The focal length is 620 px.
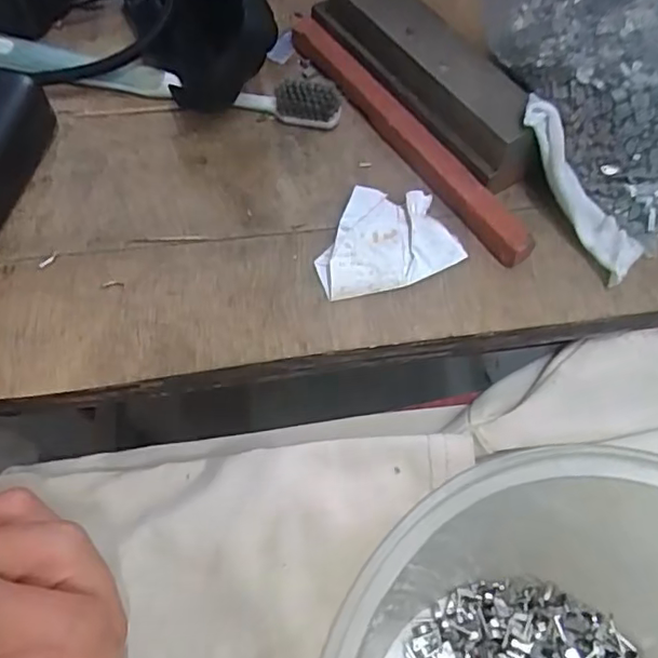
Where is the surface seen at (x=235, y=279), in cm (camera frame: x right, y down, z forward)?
(-3.4, -1.8, 22.9)

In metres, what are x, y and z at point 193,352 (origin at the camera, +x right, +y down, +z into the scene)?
(-0.046, 0.008, 0.214)

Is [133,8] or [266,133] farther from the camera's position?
[133,8]

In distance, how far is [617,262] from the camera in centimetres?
22.6

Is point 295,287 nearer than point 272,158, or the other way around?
point 295,287

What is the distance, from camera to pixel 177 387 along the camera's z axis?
21.7cm

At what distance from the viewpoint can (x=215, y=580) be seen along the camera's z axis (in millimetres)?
200

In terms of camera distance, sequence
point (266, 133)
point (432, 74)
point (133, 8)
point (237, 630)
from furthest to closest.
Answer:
point (133, 8), point (266, 133), point (432, 74), point (237, 630)

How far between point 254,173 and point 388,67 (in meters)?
0.071

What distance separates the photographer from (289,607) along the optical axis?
19.6 centimetres

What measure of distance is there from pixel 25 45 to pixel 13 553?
21.0 centimetres

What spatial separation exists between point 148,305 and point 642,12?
23.6cm

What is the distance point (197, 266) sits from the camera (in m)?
0.230

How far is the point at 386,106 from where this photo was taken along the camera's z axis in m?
0.258

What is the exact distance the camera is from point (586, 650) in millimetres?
199

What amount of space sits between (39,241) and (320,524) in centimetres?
14.4

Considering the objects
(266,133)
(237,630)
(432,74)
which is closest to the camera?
(237,630)

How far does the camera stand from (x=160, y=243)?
23.3cm

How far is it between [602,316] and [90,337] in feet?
0.598

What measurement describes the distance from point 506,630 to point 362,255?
0.439 ft

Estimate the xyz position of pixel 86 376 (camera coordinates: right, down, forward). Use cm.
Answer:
(-8.0, 1.6, 20.7)

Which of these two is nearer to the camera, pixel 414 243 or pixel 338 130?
pixel 414 243

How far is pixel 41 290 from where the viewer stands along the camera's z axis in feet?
0.730
